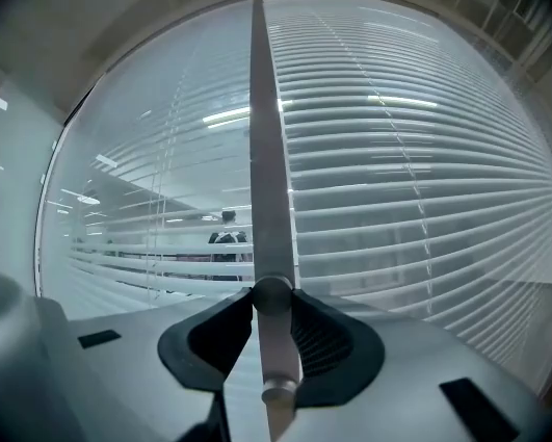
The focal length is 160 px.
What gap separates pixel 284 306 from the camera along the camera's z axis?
0.108 meters

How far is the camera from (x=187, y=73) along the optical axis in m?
0.203

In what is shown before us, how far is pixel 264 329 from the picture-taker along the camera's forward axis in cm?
11.0

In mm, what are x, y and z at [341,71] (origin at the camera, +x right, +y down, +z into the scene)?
(92, -201, 152)

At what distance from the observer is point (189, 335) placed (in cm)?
5.2

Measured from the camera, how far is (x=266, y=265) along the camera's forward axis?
0.401ft

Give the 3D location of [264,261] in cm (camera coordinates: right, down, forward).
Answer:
(-0.9, 3.2, 12.3)

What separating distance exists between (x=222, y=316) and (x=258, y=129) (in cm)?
14.7

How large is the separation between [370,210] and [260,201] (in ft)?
0.331

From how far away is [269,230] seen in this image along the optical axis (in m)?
0.125

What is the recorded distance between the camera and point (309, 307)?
0.283ft

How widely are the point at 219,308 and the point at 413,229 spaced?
0.573 ft

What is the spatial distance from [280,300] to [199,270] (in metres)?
0.099

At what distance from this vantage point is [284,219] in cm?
12.5

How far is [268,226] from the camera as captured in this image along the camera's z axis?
0.412 ft

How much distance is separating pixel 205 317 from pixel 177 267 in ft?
0.415

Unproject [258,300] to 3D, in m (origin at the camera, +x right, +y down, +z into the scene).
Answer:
(-0.013, 0.058, 0.109)
